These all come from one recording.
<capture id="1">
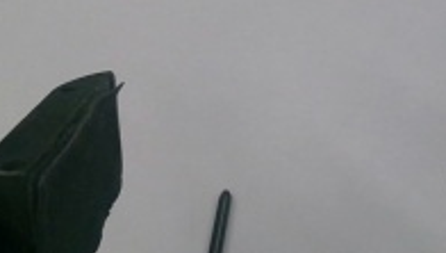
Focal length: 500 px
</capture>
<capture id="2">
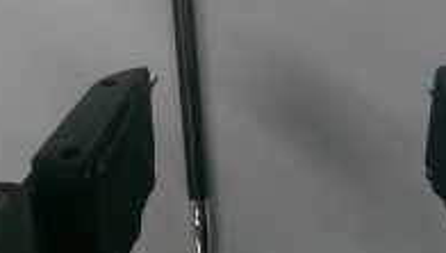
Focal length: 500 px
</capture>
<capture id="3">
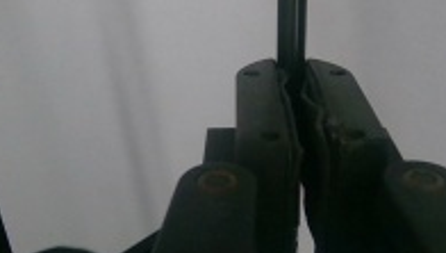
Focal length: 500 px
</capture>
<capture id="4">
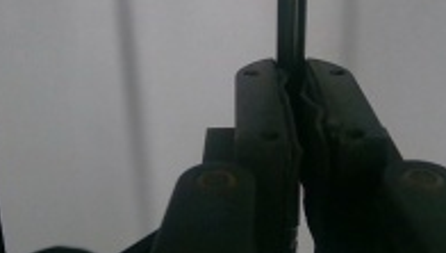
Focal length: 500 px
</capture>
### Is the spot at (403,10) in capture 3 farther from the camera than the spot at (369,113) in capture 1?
no

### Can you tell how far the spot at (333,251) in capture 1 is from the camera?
8.6 in

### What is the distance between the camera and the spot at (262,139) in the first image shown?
10.0 in

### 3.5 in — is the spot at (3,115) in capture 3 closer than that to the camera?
no

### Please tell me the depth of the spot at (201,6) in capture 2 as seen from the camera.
5.3 in

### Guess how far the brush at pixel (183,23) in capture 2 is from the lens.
5.4 in

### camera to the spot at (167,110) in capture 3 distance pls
8.7 in

